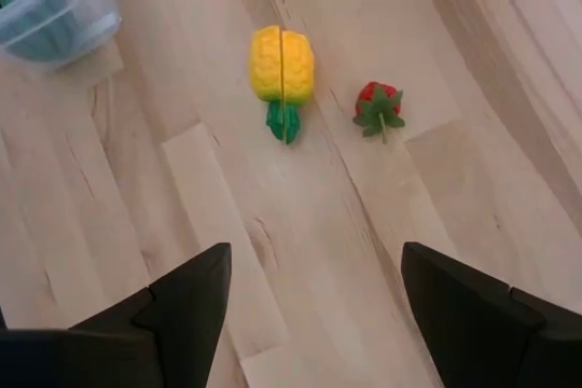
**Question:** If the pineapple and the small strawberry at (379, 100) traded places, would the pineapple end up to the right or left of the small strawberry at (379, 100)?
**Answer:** right

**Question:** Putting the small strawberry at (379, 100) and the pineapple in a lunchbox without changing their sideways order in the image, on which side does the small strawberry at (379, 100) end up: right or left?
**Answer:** right

